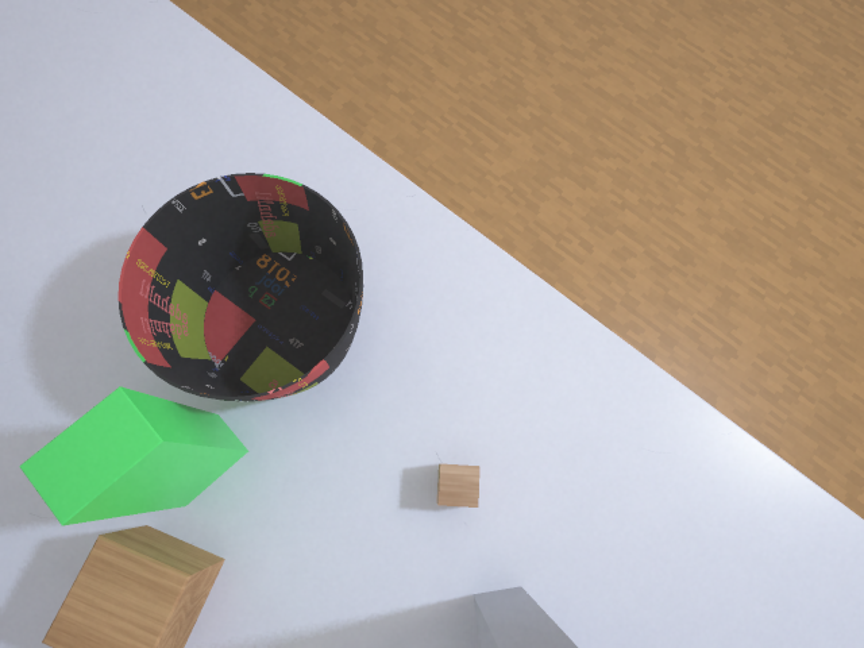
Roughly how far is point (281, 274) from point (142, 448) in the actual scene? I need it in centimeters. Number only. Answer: 19.6
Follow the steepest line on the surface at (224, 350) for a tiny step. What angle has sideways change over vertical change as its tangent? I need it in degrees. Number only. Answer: 90
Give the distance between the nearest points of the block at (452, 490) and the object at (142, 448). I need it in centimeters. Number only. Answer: 14.0
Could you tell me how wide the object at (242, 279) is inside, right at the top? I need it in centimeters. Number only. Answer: 14.4
